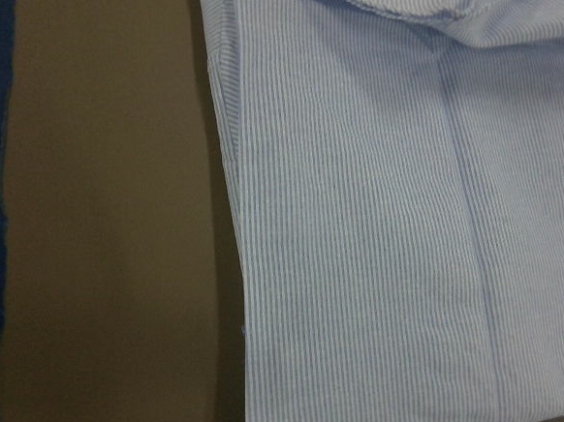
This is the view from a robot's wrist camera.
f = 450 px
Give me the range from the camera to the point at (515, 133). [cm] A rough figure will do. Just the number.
27

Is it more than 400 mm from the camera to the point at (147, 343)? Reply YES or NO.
NO

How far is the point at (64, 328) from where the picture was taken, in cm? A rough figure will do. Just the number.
20

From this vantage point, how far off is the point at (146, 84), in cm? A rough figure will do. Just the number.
24

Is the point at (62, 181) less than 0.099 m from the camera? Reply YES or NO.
NO

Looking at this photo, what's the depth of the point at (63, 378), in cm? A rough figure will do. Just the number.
20

